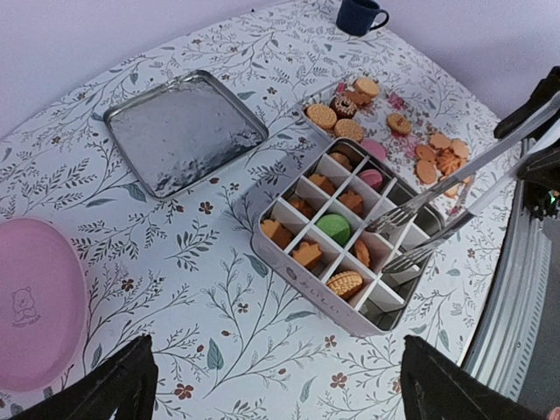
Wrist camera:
Query: Distance of the grey divided box located at [372, 305] from the lens?
1. 189 millimeters
2. 318 millimeters
3. 113 millimeters
Result: 2
Query: whats the distance to the plate located at [41, 275] from the gripper fingers
1. 663 millimeters
2. 1395 millimeters
3. 315 millimeters
Result: 3
Query: Forward distance along the gripper's pointing direction, fingertips to the green cookie located at [333, 225]?
1. 451 millimeters
2. 110 millimeters
3. 222 millimeters
Result: 3
Query: Is the grey divided box located at [372, 305] on the left or right of the gripper as seen in the photo?
1. left
2. right
Result: 2
Query: How far does the green cookie located at [333, 225] sit to either side of the jaws?
1. right 61 millimeters
2. left 61 millimeters
Result: 1
